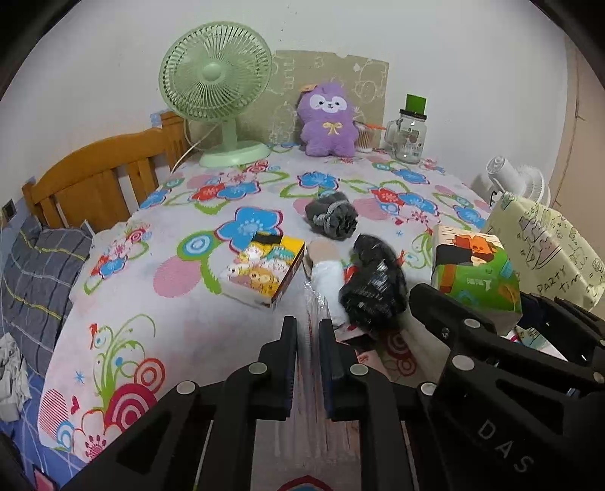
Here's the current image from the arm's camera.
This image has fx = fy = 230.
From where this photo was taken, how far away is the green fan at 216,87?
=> About 303 millimetres
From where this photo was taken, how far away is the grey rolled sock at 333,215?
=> About 242 millimetres
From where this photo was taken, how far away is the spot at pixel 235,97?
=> About 337 millimetres
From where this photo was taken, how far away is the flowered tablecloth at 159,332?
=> About 165 millimetres
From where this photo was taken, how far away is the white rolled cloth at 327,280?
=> About 184 millimetres
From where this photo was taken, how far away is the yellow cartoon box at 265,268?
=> About 190 millimetres
